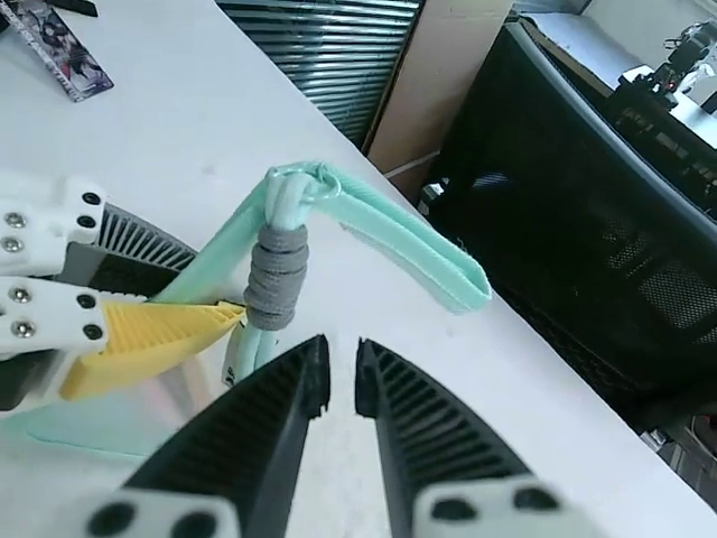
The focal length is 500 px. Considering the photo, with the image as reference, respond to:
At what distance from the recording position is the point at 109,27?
0.55 meters

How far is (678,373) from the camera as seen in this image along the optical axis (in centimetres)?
60.8

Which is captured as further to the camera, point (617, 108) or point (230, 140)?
point (617, 108)

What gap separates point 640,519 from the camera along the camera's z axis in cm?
43.2

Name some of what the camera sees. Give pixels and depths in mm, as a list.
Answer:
- black chair [583, 214]: 599 mm

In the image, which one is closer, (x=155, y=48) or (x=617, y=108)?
(x=155, y=48)

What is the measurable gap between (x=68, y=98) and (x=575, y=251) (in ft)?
1.88

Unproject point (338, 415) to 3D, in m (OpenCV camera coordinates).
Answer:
(-0.023, 0.108, 0.375)

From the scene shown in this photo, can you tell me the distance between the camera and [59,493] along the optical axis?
277 mm

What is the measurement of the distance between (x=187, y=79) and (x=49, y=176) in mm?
209

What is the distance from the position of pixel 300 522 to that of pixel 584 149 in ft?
1.48

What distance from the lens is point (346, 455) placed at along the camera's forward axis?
0.36 meters

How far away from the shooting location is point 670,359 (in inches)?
23.84

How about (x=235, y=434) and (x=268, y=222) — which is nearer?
(x=235, y=434)

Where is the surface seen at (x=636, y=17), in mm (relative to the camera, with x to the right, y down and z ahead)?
(848, -802, 1610)

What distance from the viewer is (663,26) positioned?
1.58 m

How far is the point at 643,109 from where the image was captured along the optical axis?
106.4cm

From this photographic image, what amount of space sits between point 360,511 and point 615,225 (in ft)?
1.40
